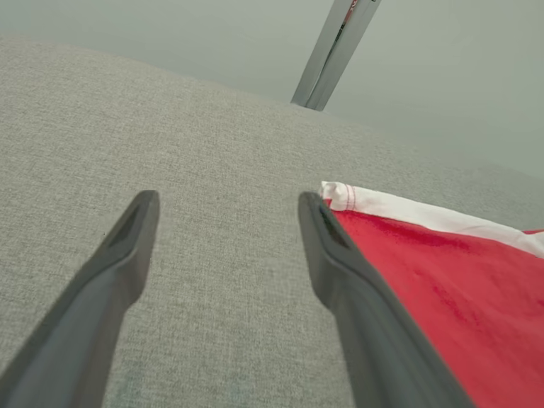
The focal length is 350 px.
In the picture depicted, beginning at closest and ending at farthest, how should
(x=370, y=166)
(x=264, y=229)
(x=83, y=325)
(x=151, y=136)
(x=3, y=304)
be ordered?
(x=83, y=325) < (x=3, y=304) < (x=264, y=229) < (x=151, y=136) < (x=370, y=166)

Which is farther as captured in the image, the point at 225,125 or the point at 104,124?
the point at 225,125

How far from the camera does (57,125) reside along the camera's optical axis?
0.237m

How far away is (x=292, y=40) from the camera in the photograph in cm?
65.0

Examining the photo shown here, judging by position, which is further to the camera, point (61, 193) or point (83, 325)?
point (61, 193)

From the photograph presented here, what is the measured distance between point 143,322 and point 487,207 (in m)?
0.358

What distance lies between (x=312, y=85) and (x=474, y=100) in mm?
338

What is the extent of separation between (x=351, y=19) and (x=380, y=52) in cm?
8.9

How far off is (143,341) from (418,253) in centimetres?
20.8

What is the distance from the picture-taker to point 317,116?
1.398 ft

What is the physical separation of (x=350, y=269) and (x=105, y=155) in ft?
0.687

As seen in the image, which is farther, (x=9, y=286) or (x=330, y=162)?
(x=330, y=162)

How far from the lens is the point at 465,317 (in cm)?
25.4

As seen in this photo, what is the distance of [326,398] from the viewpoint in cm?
18.1

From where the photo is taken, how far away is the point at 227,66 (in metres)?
0.673

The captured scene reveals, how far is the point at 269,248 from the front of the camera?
9.00 inches

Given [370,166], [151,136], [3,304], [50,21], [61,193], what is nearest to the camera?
[3,304]

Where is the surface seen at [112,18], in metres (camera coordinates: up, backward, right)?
(0.350, -0.592, -0.296)

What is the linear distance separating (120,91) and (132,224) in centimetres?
26.6

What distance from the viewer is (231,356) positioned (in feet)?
0.573

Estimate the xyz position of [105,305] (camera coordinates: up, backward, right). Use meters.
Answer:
(-0.021, -0.066, -0.033)

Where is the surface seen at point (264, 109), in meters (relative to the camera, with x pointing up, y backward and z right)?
(0.106, -0.383, -0.008)

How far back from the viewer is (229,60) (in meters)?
0.665
